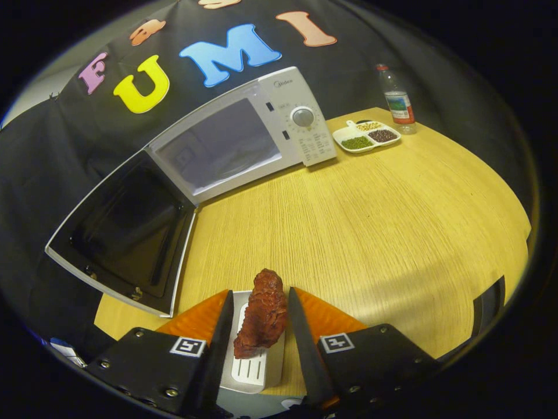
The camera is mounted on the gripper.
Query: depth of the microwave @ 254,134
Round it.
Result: 0.36 meters
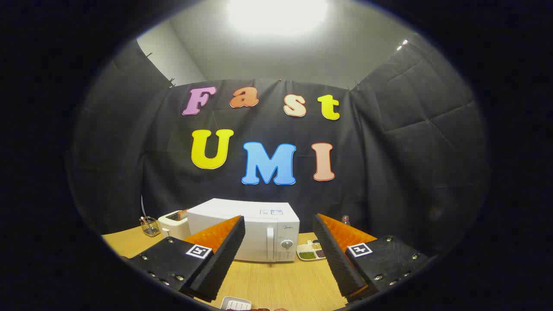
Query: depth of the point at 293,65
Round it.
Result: 1.60 meters
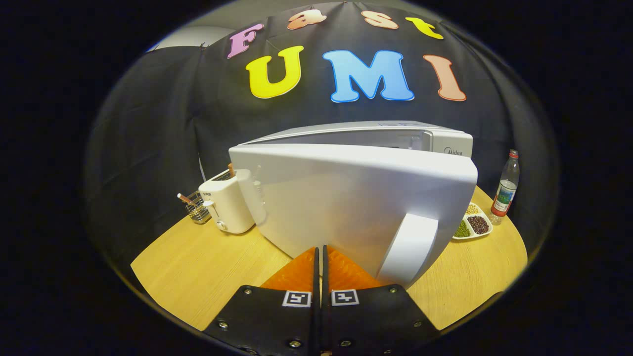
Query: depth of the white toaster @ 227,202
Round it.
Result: 0.33 meters
